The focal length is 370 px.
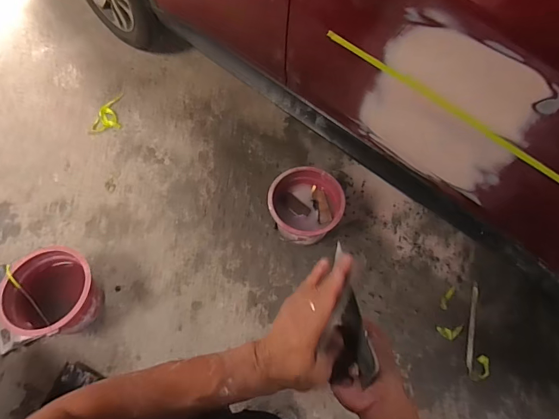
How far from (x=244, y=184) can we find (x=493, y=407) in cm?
117.5

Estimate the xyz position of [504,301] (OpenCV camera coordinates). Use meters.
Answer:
(0.806, 0.324, 1.359)

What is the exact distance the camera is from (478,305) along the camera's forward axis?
1409 mm

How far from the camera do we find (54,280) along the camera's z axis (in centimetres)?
120.1

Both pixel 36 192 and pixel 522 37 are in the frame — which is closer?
pixel 522 37

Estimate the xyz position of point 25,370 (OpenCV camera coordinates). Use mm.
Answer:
(-817, 513, 1239)

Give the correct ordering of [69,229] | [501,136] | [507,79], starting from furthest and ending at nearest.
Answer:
[69,229], [501,136], [507,79]

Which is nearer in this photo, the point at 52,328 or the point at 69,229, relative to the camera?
the point at 52,328

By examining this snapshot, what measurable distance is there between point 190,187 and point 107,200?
13.47 inches

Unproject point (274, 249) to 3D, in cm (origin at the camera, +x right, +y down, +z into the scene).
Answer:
(-1.8, 15.1, 147.0)

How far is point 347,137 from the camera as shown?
1.29 meters

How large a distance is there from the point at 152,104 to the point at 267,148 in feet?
1.98

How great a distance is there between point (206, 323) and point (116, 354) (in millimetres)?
310

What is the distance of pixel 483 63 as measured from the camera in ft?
2.57

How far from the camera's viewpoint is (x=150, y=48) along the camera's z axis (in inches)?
69.32

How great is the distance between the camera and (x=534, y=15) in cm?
121.0

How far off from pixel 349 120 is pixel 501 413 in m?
1.06

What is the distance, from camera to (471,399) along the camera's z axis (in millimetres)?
1276

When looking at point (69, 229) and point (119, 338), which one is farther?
point (69, 229)

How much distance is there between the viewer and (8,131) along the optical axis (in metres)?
1.65

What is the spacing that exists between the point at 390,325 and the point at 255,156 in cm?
86.3

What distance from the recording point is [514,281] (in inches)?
52.70

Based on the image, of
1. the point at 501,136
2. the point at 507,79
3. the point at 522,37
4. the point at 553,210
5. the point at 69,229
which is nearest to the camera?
the point at 507,79
